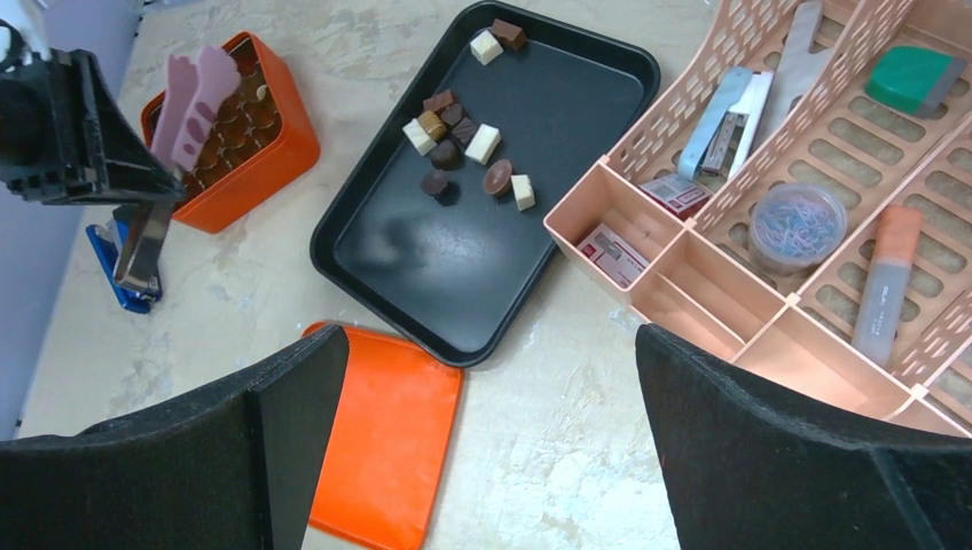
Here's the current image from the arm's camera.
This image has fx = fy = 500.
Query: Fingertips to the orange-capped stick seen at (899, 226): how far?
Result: 14.3 inches
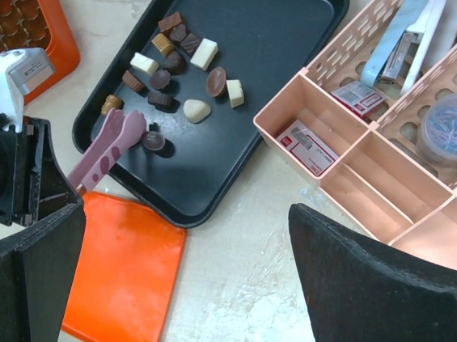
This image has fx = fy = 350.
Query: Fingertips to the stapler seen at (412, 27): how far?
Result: 13.7 inches
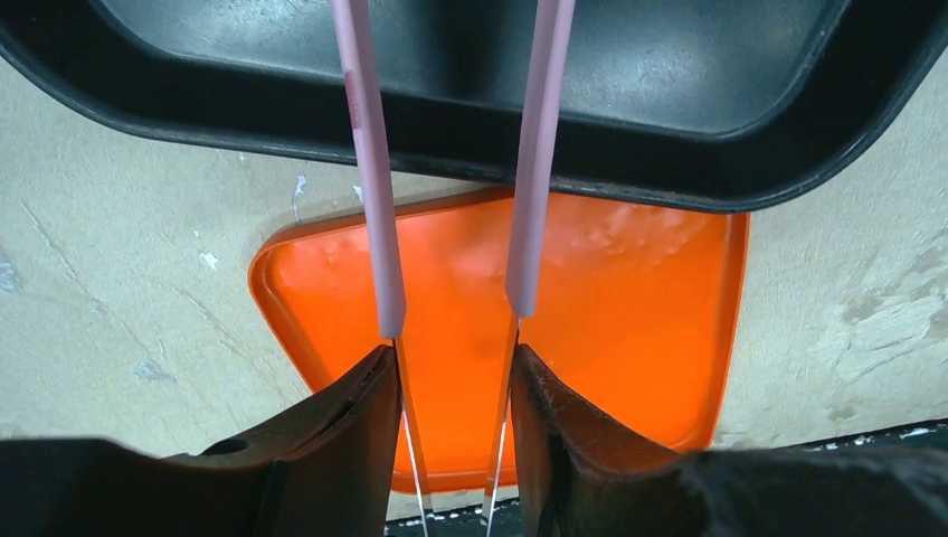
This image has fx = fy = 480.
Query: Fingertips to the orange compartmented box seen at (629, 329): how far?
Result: 3.8 inches
